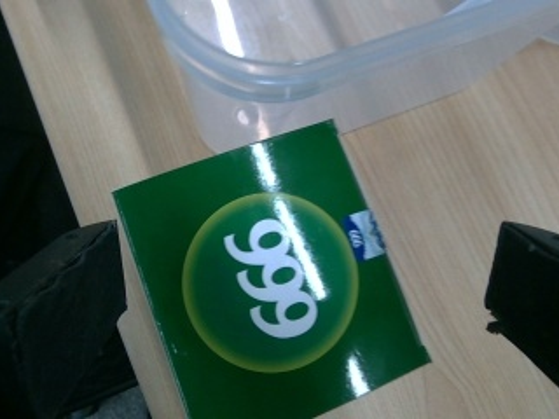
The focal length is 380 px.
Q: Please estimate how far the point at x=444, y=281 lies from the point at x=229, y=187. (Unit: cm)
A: 14.3
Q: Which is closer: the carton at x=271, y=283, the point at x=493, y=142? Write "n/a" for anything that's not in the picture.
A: carton at x=271, y=283
